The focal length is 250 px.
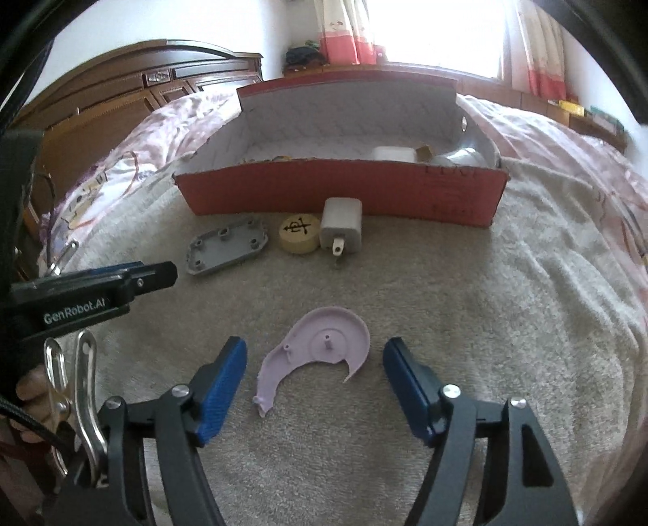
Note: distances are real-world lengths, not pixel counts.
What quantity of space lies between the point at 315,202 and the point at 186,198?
0.13 m

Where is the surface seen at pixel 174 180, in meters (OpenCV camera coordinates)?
(-0.129, -0.090, 0.192)

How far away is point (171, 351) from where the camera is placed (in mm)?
137

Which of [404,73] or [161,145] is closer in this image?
[404,73]

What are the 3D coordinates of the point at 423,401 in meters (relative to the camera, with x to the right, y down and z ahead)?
(0.037, 0.041, 0.069)

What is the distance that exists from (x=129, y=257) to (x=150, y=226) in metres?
0.05

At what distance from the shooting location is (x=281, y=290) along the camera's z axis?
153mm

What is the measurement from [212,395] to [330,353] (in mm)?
65

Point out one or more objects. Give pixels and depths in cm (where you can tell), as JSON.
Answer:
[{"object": "dark wooden headboard", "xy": [134, 93]}, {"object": "white plug adapter", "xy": [341, 228], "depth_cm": 14.5}, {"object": "red cardboard box", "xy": [344, 194], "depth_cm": 16.8}]

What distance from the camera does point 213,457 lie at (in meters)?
0.10

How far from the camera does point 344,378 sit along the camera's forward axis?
0.11 meters

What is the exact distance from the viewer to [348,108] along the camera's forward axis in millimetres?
250

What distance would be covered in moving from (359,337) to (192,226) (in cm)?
18.5

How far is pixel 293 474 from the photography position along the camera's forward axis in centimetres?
8.8

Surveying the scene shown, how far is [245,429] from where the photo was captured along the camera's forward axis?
0.342 feet

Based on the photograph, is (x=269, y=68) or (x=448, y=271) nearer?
(x=448, y=271)

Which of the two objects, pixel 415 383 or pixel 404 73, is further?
pixel 404 73

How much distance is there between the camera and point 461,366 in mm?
105
